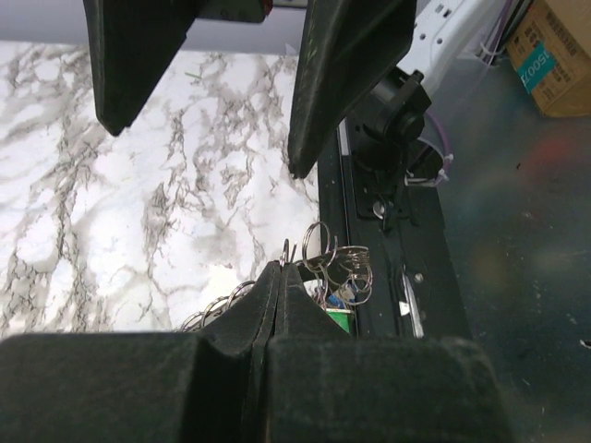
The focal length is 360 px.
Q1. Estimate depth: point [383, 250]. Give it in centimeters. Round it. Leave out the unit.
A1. 44

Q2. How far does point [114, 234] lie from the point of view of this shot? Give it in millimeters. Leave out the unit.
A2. 431

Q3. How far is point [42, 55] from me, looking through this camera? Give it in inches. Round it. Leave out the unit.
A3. 24

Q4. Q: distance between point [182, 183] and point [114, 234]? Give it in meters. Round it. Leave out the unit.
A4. 0.11

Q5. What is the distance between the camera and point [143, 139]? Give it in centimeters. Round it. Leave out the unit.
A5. 51

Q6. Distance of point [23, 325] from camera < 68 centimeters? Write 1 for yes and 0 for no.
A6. 1

